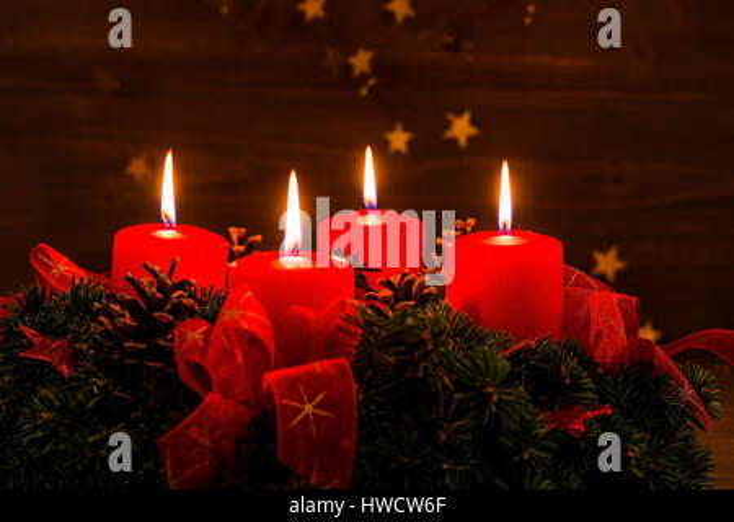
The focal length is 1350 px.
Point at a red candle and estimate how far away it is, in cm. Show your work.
Pixel: (292, 276)
Edges: (291, 173), (294, 361)
Size in pixels = √((294 - 291)² + (361 - 173)²) = 188 px
Physical size ≈ 10.6 cm
Distance = focal length · physical size / size in pixels = 1350 · 10.6 / 188 = 76.1 cm
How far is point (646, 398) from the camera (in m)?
0.828
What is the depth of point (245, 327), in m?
0.727
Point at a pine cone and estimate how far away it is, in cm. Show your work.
Pixel: (147, 317)
Edges: (111, 356), (185, 279)
Size in pixels = √((185 - 111)² + (356 - 279)²) = 107 px
Physical size ≈ 6.0 cm
Distance = focal length · physical size / size in pixels = 1350 · 6.0 / 107 = 75.7 cm
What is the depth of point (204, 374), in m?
0.747
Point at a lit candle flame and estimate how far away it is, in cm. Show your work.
Pixel: (292, 219)
Edges: (291, 255), (294, 170)
Size in pixels = √((294 - 291)² + (255 - 170)²) = 85 px
Physical size ≈ 5.0 cm
Distance = focal length · physical size / size in pixels = 1350 · 5.0 / 85 = 79.4 cm
